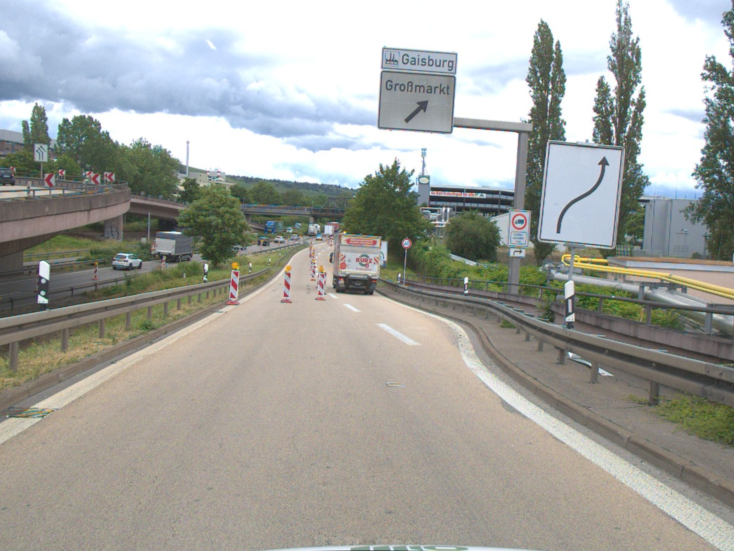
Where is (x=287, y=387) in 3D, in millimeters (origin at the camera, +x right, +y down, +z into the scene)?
(-1030, 1385, 9602)

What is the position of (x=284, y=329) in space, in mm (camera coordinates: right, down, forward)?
(-2002, 1253, 17902)

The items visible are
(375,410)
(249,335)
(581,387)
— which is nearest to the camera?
(375,410)

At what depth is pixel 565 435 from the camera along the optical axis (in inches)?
283

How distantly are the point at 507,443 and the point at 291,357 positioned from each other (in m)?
6.63

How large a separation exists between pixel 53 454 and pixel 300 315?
17.2m

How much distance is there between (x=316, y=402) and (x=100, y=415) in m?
2.40

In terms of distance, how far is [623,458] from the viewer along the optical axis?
251 inches

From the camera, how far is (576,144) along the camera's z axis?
481 inches

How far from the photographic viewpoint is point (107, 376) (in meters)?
10.0

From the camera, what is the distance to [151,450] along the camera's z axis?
6307 millimetres

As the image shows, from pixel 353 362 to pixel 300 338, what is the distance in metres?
4.00

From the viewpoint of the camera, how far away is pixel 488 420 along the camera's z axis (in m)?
7.90

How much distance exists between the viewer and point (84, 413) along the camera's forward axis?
7.63 metres

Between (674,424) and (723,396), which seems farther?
(674,424)

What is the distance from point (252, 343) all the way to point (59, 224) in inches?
651

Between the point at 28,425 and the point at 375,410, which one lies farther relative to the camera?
the point at 375,410

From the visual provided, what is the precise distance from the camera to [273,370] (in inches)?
438

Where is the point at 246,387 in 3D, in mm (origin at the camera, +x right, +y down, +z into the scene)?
(-1548, 1375, 9546)

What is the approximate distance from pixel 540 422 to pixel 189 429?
141 inches

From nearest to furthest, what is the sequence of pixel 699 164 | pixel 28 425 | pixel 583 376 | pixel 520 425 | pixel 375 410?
pixel 28 425
pixel 520 425
pixel 375 410
pixel 583 376
pixel 699 164

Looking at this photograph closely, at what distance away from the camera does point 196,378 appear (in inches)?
397
